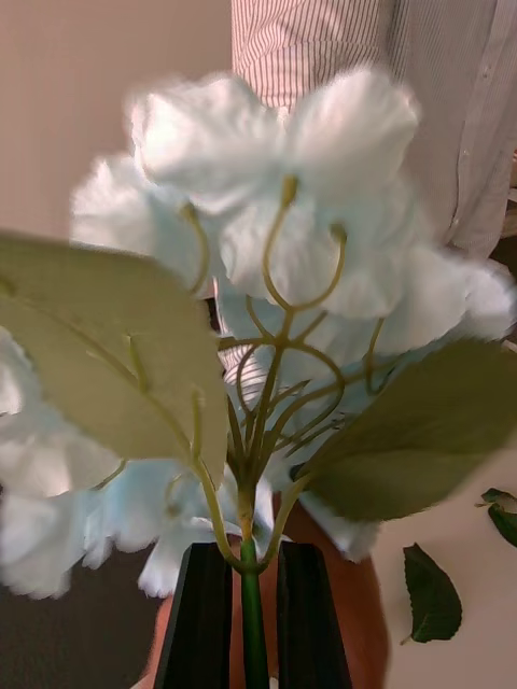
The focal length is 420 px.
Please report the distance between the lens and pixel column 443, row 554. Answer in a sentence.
Pixel column 443, row 554 lies at roughly 49.5cm from the camera.
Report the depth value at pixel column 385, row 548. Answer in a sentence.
In this image, the depth of pixel column 385, row 548 is roughly 48.9cm.
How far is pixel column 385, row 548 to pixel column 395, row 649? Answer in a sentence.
distance from pixel column 385, row 548 to pixel column 395, row 649 is roughly 10.3cm
